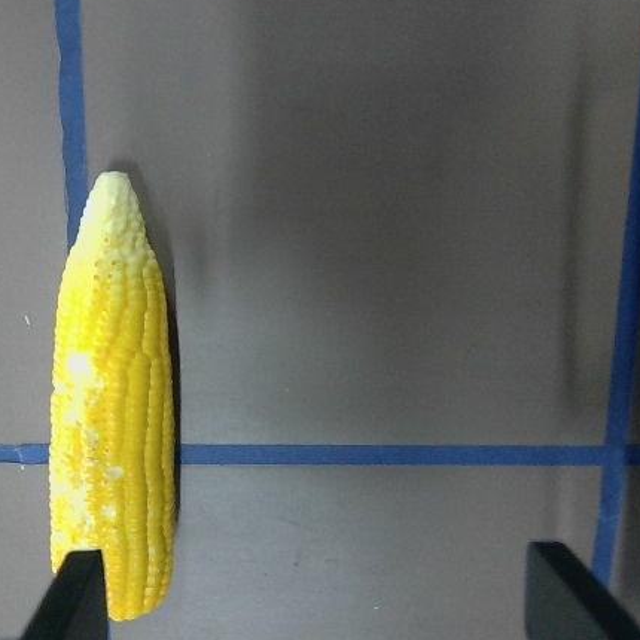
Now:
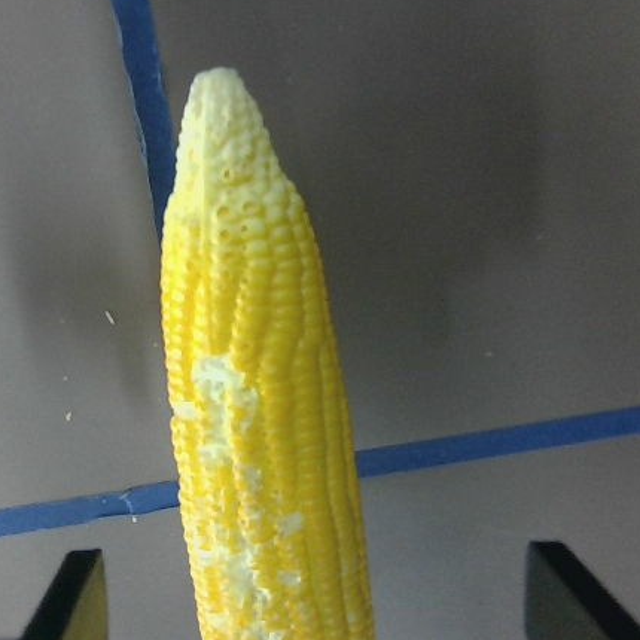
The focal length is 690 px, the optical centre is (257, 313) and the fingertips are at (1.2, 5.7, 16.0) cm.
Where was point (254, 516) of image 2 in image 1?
[90, 464]
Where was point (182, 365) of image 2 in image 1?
[60, 357]
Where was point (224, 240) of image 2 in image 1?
[95, 281]
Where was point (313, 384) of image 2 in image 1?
[142, 382]
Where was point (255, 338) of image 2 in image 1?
[107, 347]
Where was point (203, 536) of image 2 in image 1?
[57, 475]
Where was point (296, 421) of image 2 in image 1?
[127, 405]
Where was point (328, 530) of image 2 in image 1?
[140, 482]
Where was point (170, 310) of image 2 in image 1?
[59, 321]
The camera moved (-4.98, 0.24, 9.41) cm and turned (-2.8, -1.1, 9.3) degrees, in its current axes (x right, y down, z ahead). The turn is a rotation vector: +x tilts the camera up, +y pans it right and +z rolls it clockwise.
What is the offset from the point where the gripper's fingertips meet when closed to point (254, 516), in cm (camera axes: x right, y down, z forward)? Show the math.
Match in image 1: (90, 464)
Lens distortion: small
Without the rotation = (90, 464) rotated by (2.8, 1.1, -9.3) degrees = (129, 452)
Parallax in x = 129 − 254 = -125 px
Pixels from centre = 129 − 257 = -128 px
Depth = (focal length × move right − pixels from centre × move ahead) ÷ parallax = (690 × (-4.98) − (-128) × 9.41) ÷ (-125) = (-3436.2 − (-1204.48)) ÷ (-125) = -2231.72 ÷ (-125) = 17.9 cm
Right of the camera = (x − centre x) × depth ÷ focal length = (254 − 257) × 17.9 ÷ 690 = -0.1 cm
Down from the camera = (y − centre y) × depth ÷ focal length = (516 − 313) × 17.9 ÷ 690 = 5.3 cm
Offset = (right, down, depth) − fingertips = (-0.1, 5.3, 17.9) − (1.2, 5.7, 16.0) = (-1.3, -0.4, 1.9) cm
Is that point where the fingertips would close? no
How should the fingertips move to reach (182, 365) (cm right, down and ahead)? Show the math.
Match in image 1: (60, 357)
Lens distortion: small
Without the rotation = (60, 357) rotated by (2.8, 1.1, -9.3) degrees = (82, 353)
Parallax in x = 82 − 182 = -100 px
Pixels from centre = 82 − 257 = -175 px
Depth = (focal length × move right − pixels from centre × move ahead) ÷ parallax = (690 × (-4.98) − (-175) × 9.41) ÷ (-100) = (-3436.2 − (-1646.75)) ÷ (-100) = -1789.45 ÷ (-100) = 17.9 cm
Right of the camera = (x − centre x) × depth ÷ focal length = (182 − 257) × 17.9 ÷ 690 = -1.9 cm
Down from the camera = (y − centre y) × depth ÷ focal length = (365 − 313) × 17.9 ÷ 690 = 1.3 cm
Offset = (right, down, depth) − fingertips = (-1.9, 1.3, 17.9) − (1.2, 5.7, 16.0) = (-3.1, -4.4, 1.9) cm
Is that point where the fingertips would close? no
